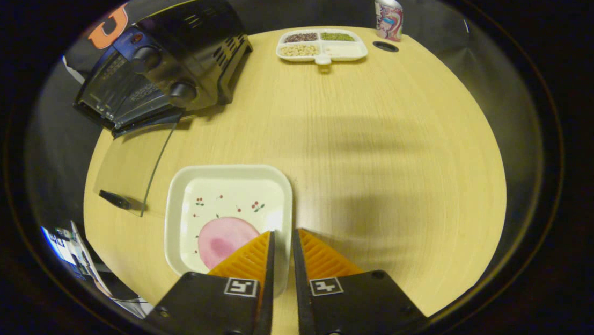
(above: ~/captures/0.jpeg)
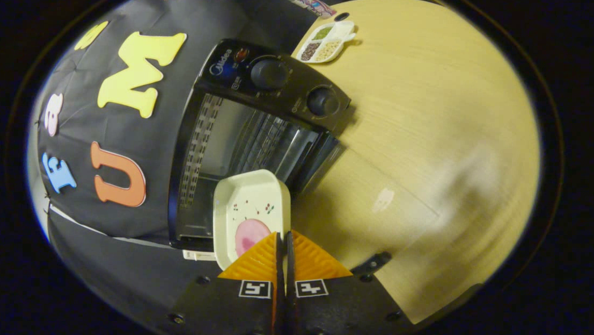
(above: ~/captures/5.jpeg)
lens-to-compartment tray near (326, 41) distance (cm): 27.4
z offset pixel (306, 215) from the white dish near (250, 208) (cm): 7.1
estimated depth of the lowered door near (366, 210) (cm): 19.2
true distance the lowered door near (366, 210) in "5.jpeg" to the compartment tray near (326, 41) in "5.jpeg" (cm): 37.8
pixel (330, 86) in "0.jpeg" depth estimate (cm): 19.7
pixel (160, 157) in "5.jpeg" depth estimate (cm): 48.5
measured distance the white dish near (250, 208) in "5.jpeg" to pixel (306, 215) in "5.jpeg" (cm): 10.7
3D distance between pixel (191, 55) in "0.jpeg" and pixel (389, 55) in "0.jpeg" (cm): 31.4
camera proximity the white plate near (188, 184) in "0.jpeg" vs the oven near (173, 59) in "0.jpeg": oven
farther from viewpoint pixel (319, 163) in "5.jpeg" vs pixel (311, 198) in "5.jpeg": pixel (311, 198) in "5.jpeg"
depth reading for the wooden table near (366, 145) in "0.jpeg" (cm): 16.0
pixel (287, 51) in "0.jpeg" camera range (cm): 22.5
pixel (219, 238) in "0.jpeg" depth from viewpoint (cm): 14.4
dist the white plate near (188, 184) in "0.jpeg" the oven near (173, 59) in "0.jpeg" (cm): 16.5
